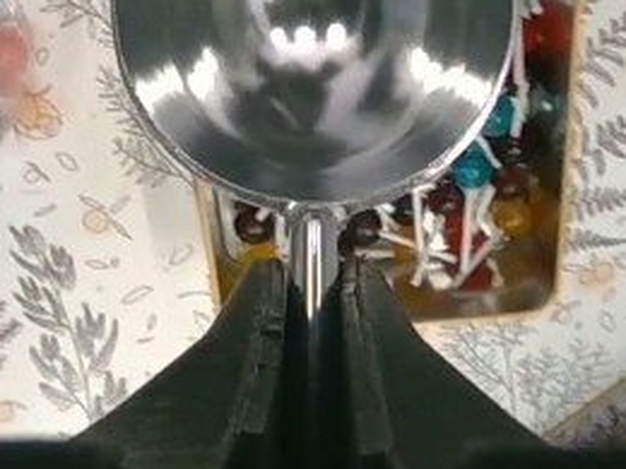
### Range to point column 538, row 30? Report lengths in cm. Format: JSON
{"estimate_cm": 29.6}

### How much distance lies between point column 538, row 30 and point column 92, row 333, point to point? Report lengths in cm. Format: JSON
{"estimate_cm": 20.3}

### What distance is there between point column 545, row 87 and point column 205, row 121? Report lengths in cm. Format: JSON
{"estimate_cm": 19.7}

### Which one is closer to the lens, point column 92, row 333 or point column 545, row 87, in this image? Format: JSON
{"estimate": "point column 545, row 87"}

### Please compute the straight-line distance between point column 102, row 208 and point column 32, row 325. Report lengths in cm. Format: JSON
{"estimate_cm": 6.0}

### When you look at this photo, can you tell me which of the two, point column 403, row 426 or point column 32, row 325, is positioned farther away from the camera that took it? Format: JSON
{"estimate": "point column 32, row 325"}

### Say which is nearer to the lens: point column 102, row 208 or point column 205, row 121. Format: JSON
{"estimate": "point column 205, row 121"}

